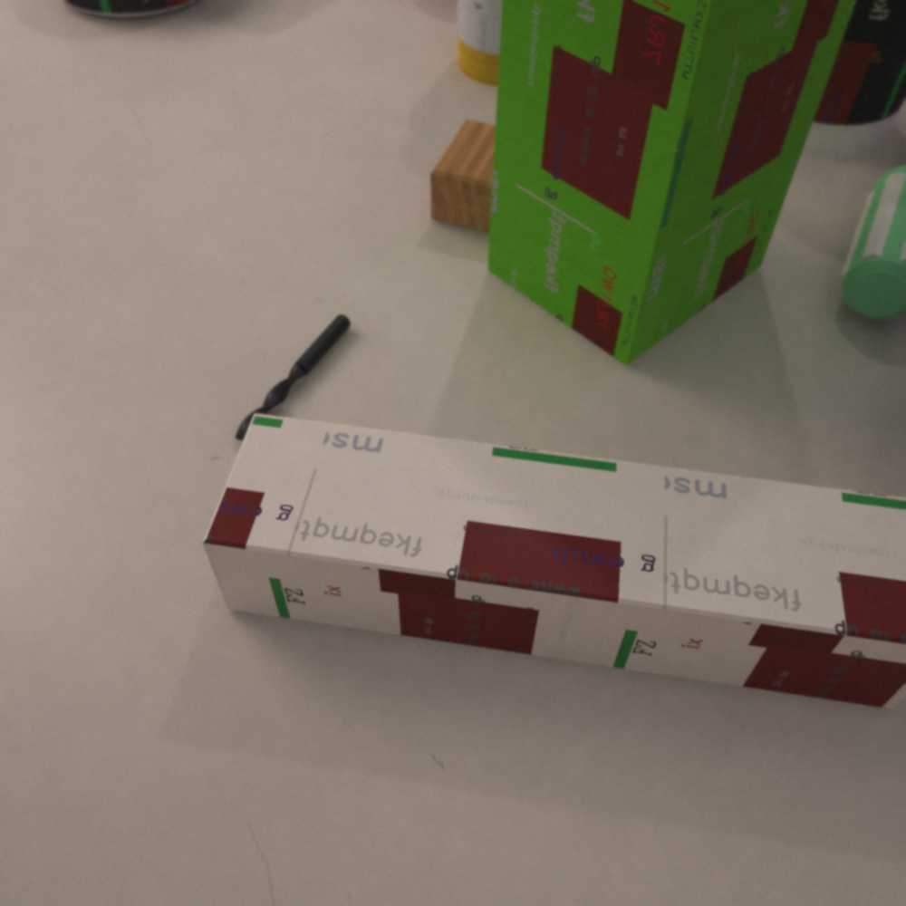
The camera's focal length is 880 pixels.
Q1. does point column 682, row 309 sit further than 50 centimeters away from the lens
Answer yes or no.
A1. No

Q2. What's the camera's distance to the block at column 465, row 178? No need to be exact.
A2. I'd say 32 centimeters.

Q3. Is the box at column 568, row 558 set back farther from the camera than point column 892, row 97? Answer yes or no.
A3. No

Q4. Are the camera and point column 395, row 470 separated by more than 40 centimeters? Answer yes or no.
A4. No

